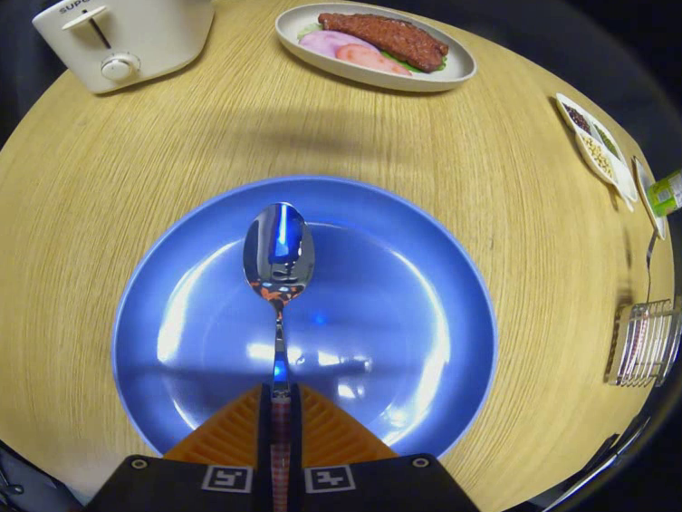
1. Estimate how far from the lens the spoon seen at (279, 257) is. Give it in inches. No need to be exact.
5in
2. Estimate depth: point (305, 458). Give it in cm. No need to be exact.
7cm
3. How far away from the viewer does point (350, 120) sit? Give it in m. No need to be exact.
0.20m
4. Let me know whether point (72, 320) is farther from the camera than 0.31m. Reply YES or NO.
NO
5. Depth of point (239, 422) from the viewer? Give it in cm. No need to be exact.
9cm
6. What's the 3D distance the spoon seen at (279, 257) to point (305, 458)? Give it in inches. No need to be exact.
4in
